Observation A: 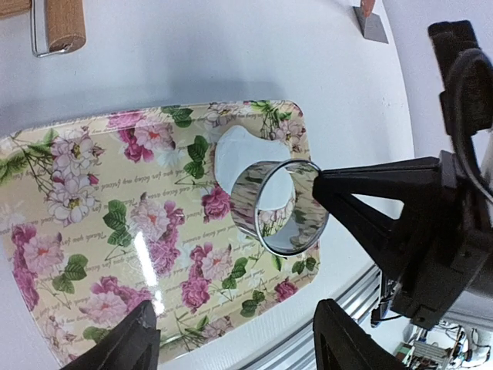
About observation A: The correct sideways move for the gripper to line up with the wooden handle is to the left.
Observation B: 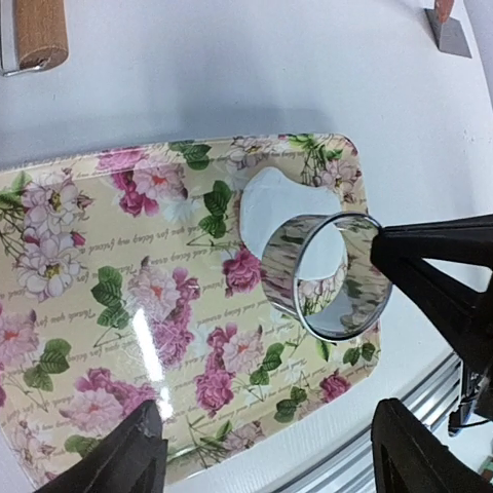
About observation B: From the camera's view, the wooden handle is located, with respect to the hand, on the left.
